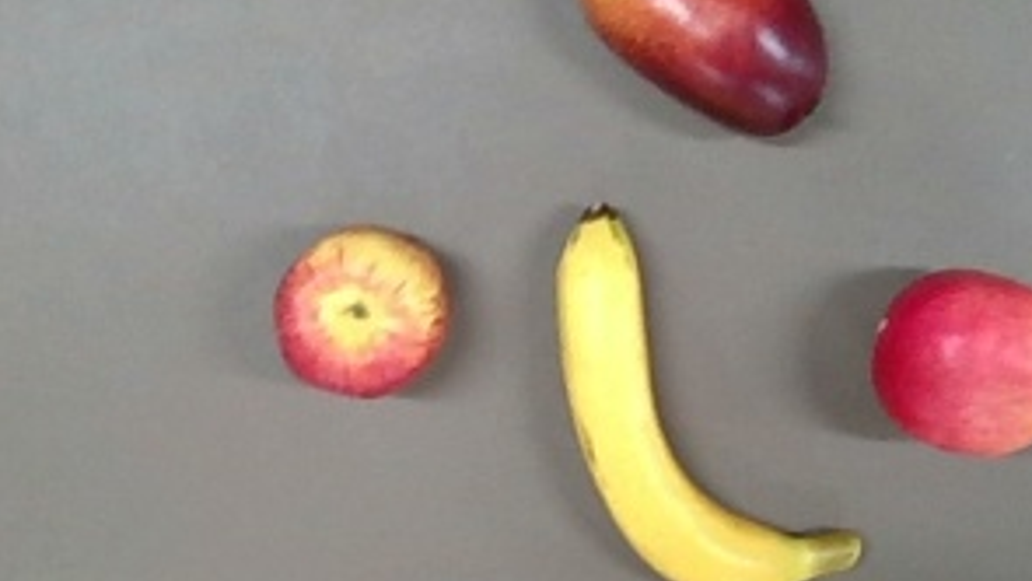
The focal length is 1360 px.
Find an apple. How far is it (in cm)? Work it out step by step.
Pixel: (358, 309)
Edges: (274, 311), (449, 311)
Apparent size = 449 - 274 = 175 px
Actual size ≈ 7.1 cm
Depth = focal length × actual size / apparent size = 1360 × 7.1 / 175 = 55.2 cm
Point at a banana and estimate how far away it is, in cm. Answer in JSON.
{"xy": [708, 551], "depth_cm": 57.7}
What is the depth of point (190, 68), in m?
0.606
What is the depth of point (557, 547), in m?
0.621
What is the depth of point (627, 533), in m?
0.582
